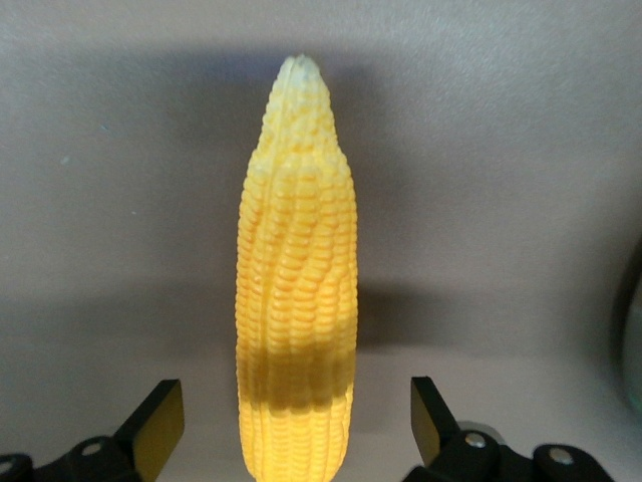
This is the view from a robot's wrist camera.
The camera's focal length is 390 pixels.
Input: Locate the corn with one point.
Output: (297, 291)
